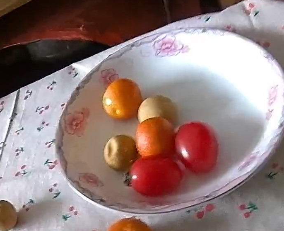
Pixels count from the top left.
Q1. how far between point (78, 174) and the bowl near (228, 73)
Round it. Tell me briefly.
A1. About 15 centimeters.

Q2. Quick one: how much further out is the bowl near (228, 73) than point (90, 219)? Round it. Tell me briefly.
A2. Roughly 3 centimeters.

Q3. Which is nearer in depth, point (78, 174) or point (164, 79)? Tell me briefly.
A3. Point (78, 174).

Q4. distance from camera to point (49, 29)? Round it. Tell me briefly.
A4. Approximately 38 centimeters.

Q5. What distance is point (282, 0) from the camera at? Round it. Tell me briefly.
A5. That's 29 centimeters.

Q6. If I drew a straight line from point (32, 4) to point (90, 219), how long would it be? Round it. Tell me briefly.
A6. The distance is about 35 centimeters.

